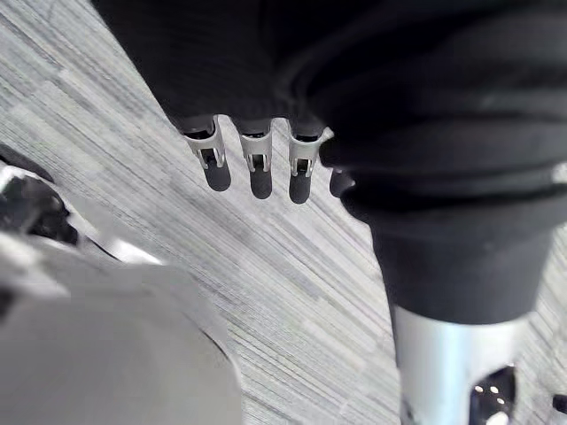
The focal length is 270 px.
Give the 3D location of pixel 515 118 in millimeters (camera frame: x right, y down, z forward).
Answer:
(35, -16, 42)

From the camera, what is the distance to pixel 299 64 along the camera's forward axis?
0.198 feet

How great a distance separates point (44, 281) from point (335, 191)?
0.669 ft

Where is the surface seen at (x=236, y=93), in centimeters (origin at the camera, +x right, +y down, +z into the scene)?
(-1.7, -3.9, 8.2)

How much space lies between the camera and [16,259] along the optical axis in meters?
0.180

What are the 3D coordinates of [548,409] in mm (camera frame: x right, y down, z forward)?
(1141, 825, 1166)

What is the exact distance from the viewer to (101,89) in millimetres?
473

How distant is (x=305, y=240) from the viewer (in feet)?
2.116

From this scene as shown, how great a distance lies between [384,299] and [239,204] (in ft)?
1.583

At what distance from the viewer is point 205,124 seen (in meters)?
0.118

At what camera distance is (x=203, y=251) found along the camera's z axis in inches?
21.33

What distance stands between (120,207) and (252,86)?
499 mm

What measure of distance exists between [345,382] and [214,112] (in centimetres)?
75.0

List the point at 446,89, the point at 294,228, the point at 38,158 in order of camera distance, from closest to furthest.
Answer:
the point at 446,89, the point at 38,158, the point at 294,228

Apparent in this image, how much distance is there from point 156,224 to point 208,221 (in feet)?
0.311

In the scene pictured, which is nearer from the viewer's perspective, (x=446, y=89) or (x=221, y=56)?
(x=446, y=89)

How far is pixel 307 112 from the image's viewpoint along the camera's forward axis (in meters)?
0.076

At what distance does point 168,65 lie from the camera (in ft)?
0.241

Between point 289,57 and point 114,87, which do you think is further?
point 114,87

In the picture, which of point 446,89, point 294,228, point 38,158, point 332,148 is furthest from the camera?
point 294,228

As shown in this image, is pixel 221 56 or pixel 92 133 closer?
pixel 221 56

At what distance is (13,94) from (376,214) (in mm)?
617

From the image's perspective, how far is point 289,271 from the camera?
0.624 metres
